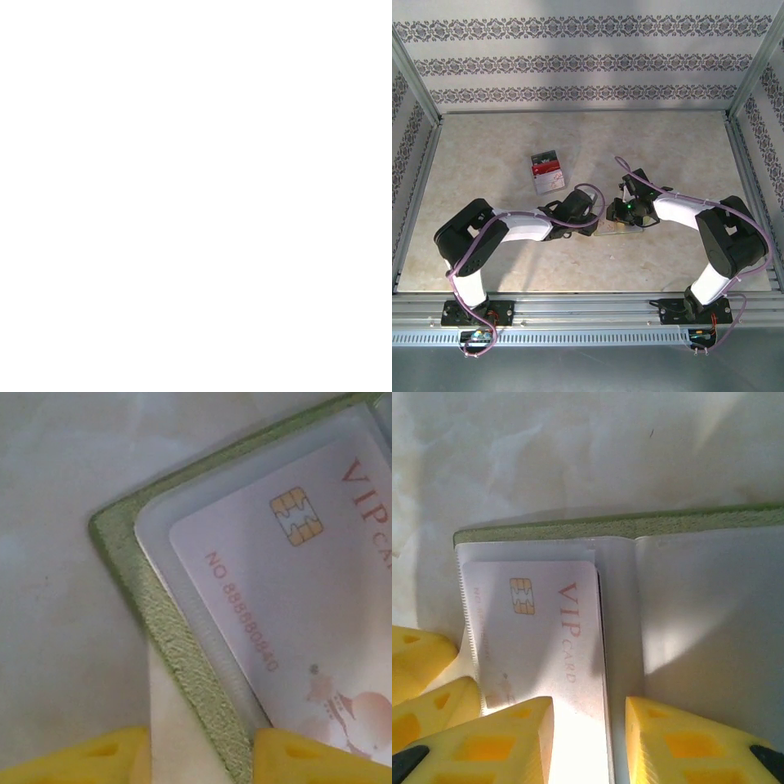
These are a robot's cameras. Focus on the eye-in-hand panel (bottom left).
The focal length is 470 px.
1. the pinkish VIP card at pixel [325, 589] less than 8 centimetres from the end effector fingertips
yes
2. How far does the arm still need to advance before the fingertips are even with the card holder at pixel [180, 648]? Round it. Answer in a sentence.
The fingertips would draw even with the card holder at pixel [180, 648] after a forward move of 1 centimetre.
